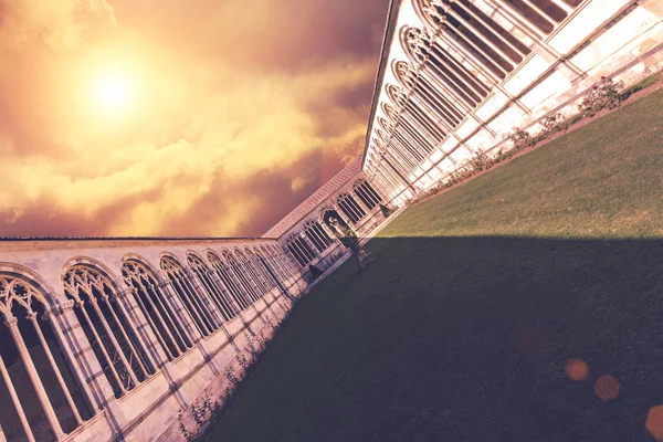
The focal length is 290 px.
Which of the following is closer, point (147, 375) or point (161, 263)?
point (147, 375)

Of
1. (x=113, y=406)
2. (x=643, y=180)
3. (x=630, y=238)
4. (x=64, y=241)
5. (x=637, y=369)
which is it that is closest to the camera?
(x=637, y=369)

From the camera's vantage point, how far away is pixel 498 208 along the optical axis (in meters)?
9.36

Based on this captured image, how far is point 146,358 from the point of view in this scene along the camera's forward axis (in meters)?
11.1

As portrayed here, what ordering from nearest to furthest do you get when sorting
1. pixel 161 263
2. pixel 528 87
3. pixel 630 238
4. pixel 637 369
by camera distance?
pixel 637 369
pixel 630 238
pixel 528 87
pixel 161 263

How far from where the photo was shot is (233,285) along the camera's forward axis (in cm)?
2122

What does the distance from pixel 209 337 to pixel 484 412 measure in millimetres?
13766

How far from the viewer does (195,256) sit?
1850cm

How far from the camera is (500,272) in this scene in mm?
6039

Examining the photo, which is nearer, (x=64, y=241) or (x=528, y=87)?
(x=64, y=241)

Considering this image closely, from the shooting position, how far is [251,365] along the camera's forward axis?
598 inches

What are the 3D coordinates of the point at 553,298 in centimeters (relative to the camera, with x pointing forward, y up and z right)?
(447, -120, 340)

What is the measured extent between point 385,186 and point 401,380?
36.5 m

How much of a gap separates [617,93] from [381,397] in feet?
40.2

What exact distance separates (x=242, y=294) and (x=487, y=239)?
1819 centimetres

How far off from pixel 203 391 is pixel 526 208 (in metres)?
13.3

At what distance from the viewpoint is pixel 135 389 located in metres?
9.48

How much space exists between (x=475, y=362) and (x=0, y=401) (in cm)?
1402

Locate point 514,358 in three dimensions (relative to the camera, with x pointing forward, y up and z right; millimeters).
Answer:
(3955, -1866, 2481)

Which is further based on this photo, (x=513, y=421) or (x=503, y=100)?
(x=503, y=100)

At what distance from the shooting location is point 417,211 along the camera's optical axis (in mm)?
23031

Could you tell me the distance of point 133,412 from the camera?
8953mm

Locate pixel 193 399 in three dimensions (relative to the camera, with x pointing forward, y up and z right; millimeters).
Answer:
(11234, -6877, -5302)
